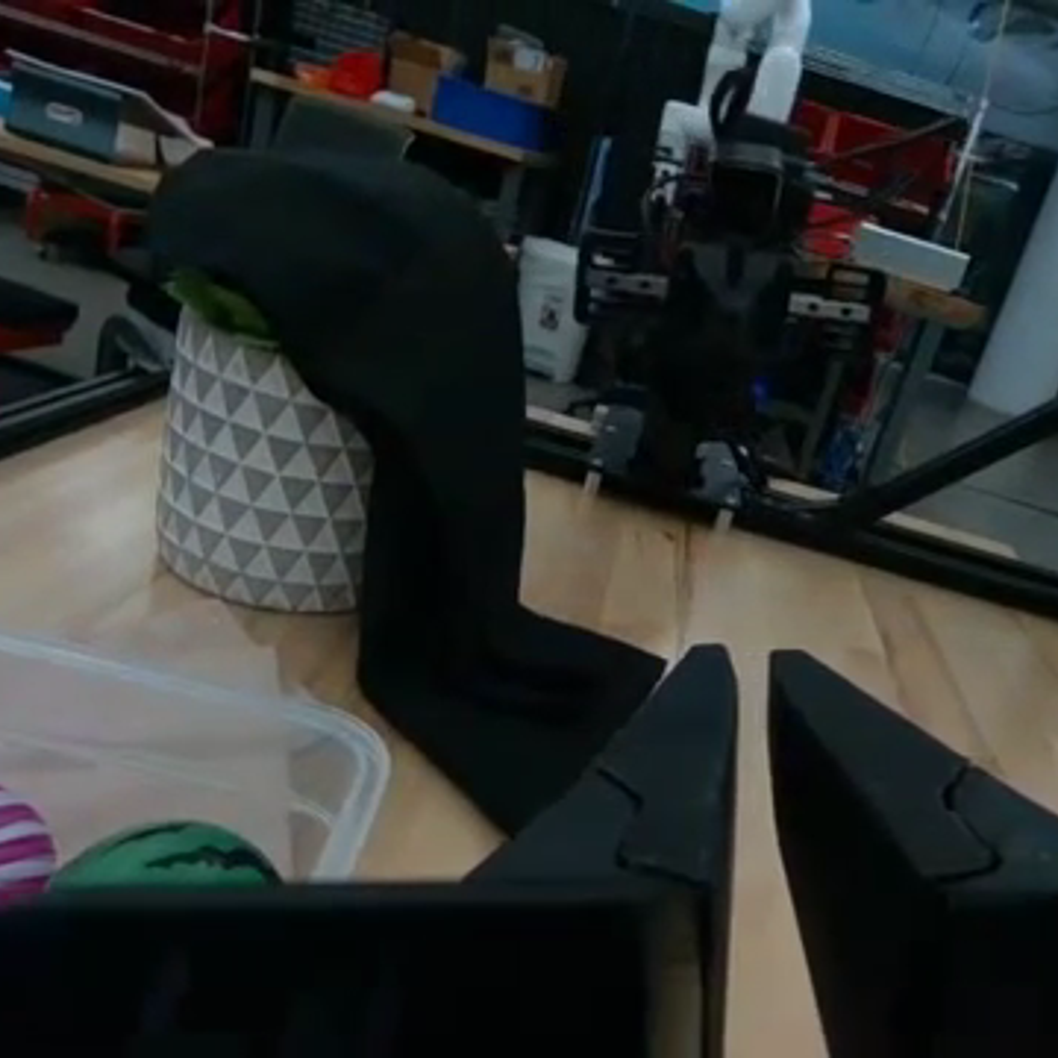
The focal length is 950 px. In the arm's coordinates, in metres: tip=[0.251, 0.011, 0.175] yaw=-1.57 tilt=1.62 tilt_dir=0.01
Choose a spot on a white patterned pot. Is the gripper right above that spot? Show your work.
White patterned pot: pixel (263, 468)
Going straight down, the gripper lands: below the picture
Offset right in the picture ≈ -0.173 m
Offset up in the picture ≈ 0.324 m
Picture right, in the arm's axes = (cos(yaw), sin(yaw)) = (cos(-1.57), sin(-1.57)) = (0.001, -1.000)
Picture up, in the arm's axes = (-sin(yaw), cos(yaw)) = (1.000, 0.001)
Move = offset right * picture right + offset up * picture up = -0.173 * (0.001, -1.000) + 0.324 * (1.000, 0.001) = (0.324, 0.173) m
New position = tip + move = (0.251, 0.011) + (0.324, 0.173) = (0.575, 0.184) m
Distance to move = sqrt(0.324^2 + 0.173^2) = 0.367 m
Lined up (within 0.02 m)? 0.367 >= 0.02, so no
